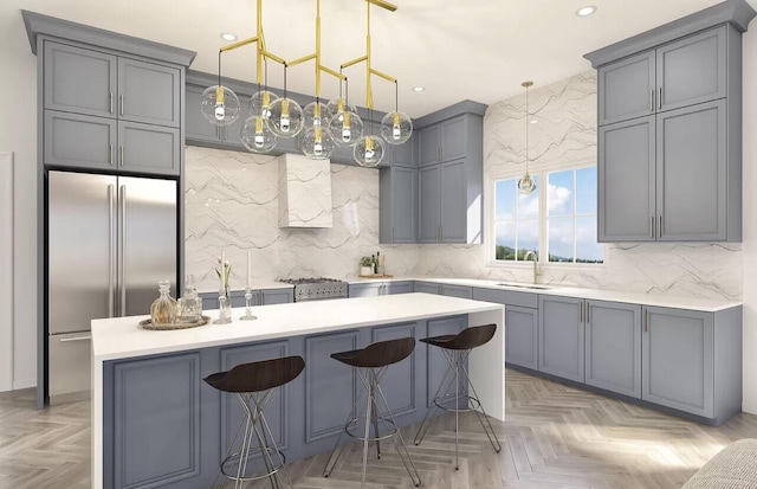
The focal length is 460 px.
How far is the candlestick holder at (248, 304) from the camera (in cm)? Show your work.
Edge pixels: (246, 288), (253, 320)
Real size: about 19.5 cm
Size in pixels = sqrt((253 - 246)^2 + (320 - 288)^2) = 33 px
Distance from the camera = focal length * real size / size in pixels = 460 * 19.5 / 33 = 271.8 cm
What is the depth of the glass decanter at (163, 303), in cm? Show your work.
Edge pixels: (164, 280), (164, 325)
Real size: about 24.5 cm
Size in pixels = 325 - 280 = 45 px
Distance from the camera = focal length * real size / size in pixels = 460 * 24.5 / 45 = 250.4 cm
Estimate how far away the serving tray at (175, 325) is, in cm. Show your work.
Edge pixels: (139, 325), (209, 321)
Real size: about 37.8 cm
Size in pixels = sqrt((209 - 139)^2 + (325 - 321)^2) = 70 px
Distance from the camera = focal length * real size / size in pixels = 460 * 37.8 / 70 = 248.4 cm
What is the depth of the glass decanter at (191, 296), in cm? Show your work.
Edge pixels: (190, 275), (190, 322)
Real size: about 26.7 cm
Size in pixels = 322 - 275 = 47 px
Distance from the camera = focal length * real size / size in pixels = 460 * 26.7 / 47 = 261.3 cm
